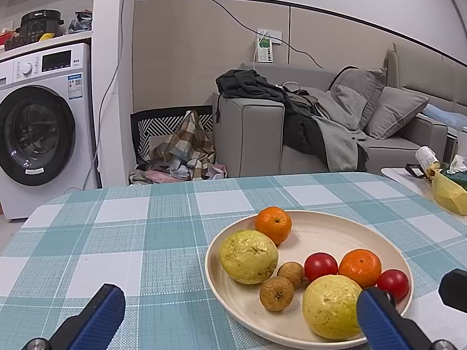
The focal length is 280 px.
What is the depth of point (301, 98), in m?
1.277
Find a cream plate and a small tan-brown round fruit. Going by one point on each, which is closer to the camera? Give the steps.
Cream plate: at (316, 231), depth ≈ 32.7 cm
Small tan-brown round fruit: at (276, 293), depth ≈ 21.0 cm
Compare the depths: 21.0 < 32.7
Answer: small tan-brown round fruit
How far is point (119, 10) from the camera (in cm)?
92.4
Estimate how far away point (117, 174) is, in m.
1.265
